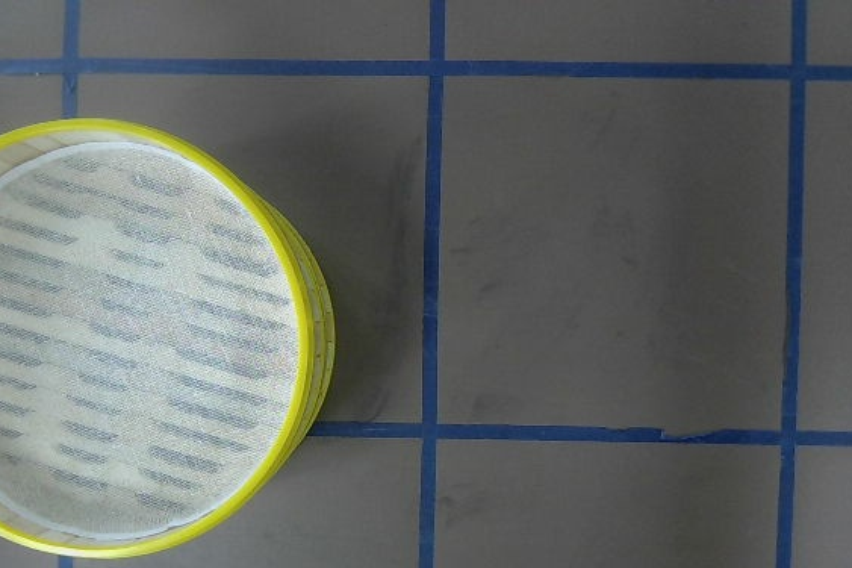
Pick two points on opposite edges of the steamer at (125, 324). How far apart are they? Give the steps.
Actual size ≈ 21.5 cm
Endpoints: (125, 123), (125, 556)
Apparent size = 556 − 123 = 433 px
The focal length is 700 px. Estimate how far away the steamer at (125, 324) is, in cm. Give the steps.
Depth = focal length × actual size ÷ apparent size = 700 × 21.5 ÷ 433 = 34.8 cm
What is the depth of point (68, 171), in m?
0.376
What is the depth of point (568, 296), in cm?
46.2
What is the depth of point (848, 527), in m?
0.465
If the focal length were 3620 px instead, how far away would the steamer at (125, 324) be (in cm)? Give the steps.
Depth = focal length × actual size ÷ apparent size = 3620 × 21.5 ÷ 433 = 179.7 cm
